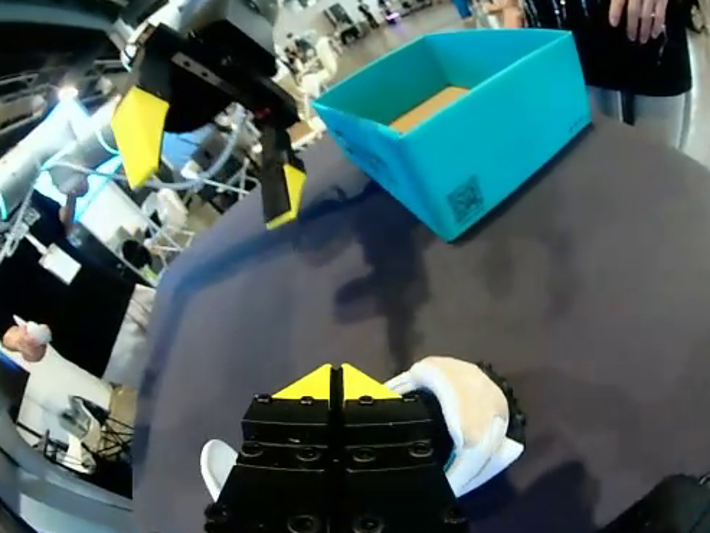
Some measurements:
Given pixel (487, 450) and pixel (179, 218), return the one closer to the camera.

pixel (487, 450)

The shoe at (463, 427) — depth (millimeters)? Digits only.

116

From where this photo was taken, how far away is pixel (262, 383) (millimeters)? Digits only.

342

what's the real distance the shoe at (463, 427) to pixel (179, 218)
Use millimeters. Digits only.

4425

